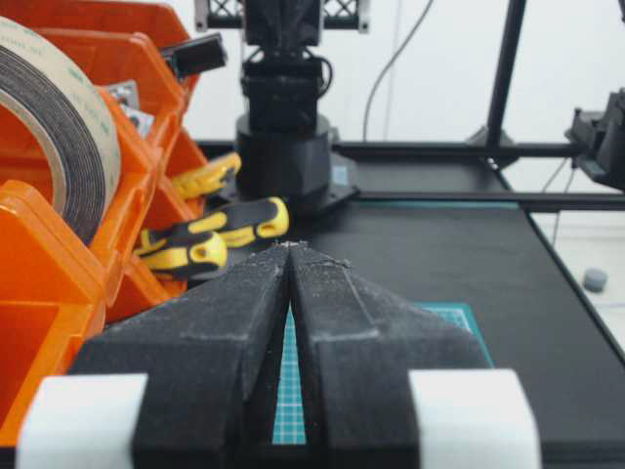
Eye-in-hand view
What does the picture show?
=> A gripper's dark fingers reach over a black work surface with a green grid mat, beside orange bins holding a roll of tape and yellow-and-black handled tools, with black equipment and a frame behind.
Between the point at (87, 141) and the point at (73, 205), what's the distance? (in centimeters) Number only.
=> 2.8
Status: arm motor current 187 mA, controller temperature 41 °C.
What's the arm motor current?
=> The arm motor current is 187 mA.
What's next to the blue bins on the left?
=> The bins on the left are orange, not blue, and yellow-and-black tool handles are next to them.
